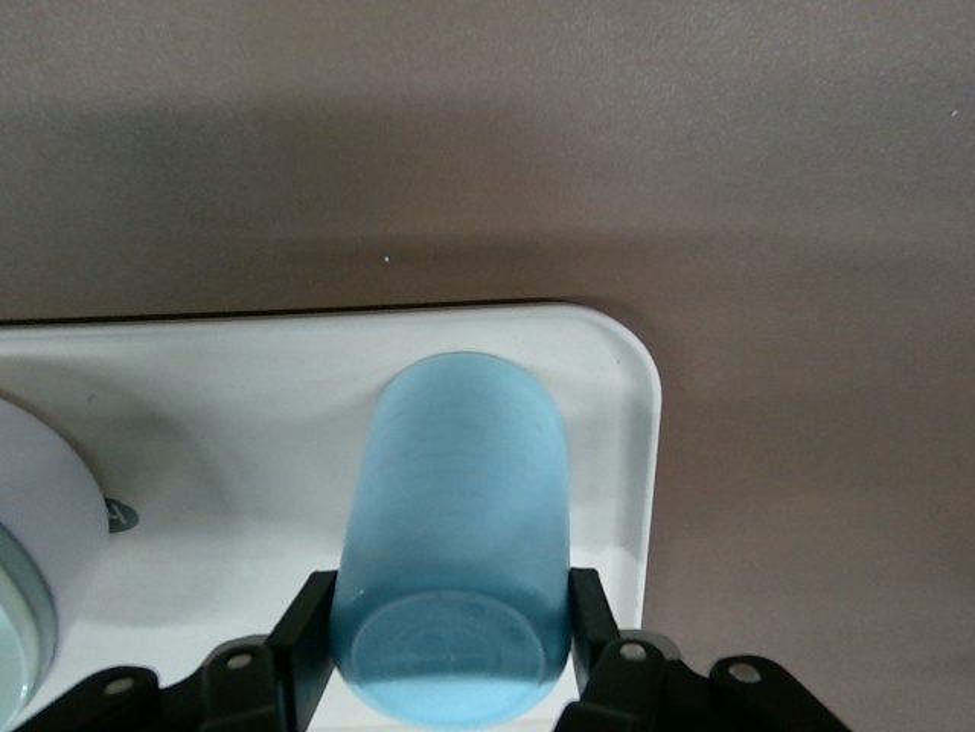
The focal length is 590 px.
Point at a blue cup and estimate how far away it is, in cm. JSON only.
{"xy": [454, 536], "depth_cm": 13.1}
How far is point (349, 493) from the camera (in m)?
0.21
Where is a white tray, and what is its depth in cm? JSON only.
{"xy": [229, 410], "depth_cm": 20.0}
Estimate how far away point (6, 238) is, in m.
0.18
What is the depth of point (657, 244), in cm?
17.8
